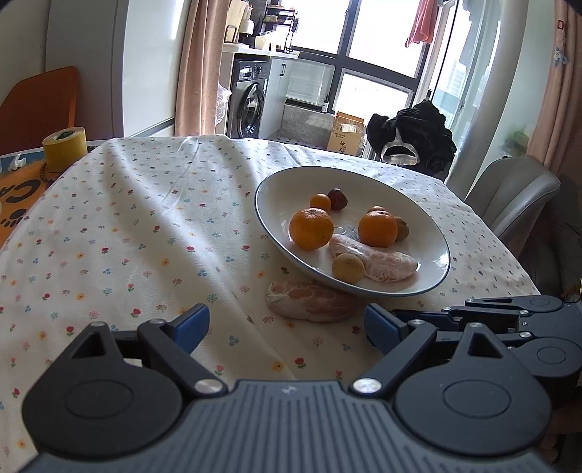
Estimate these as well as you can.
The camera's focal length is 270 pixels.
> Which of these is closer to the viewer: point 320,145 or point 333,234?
point 333,234
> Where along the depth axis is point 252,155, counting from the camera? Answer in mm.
391
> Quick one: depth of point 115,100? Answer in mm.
662
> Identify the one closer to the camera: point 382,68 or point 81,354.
point 81,354
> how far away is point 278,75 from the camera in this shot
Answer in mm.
1992
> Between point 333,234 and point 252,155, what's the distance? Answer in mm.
203
